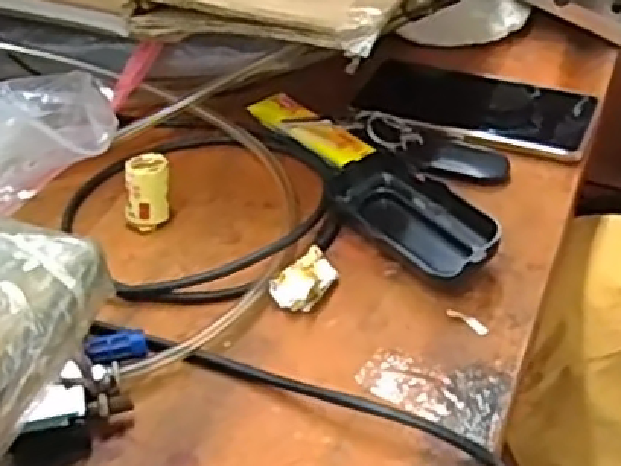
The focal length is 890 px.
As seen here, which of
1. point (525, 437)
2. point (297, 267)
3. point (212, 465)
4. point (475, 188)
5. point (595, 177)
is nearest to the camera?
point (212, 465)

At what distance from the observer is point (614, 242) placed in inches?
24.00

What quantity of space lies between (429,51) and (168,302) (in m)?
0.312

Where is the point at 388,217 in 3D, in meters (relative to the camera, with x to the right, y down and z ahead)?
(0.048, -0.010, 0.541)

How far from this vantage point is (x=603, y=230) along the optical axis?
0.620m

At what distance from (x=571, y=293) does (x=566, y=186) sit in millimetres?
82

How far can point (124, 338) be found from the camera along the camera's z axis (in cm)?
45.6

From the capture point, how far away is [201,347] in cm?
46.8

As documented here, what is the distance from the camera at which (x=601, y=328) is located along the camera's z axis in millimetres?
593

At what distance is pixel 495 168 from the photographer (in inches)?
22.32

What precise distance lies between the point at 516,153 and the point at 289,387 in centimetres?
23.5

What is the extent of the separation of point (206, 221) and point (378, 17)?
0.544 ft

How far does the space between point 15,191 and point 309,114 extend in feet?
0.645

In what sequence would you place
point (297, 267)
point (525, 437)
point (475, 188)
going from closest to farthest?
1. point (297, 267)
2. point (475, 188)
3. point (525, 437)

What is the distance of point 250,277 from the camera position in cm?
50.7

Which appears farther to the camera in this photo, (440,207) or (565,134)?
(565,134)

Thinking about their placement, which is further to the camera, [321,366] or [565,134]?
[565,134]

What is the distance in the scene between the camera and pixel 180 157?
0.612 metres

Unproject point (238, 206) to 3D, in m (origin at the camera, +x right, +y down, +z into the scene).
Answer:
(-0.045, -0.017, 0.564)

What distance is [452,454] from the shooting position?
0.411 m

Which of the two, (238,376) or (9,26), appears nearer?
(238,376)

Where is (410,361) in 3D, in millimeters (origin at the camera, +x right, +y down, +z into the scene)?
(50, 64, 448)

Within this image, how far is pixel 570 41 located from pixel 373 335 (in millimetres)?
341
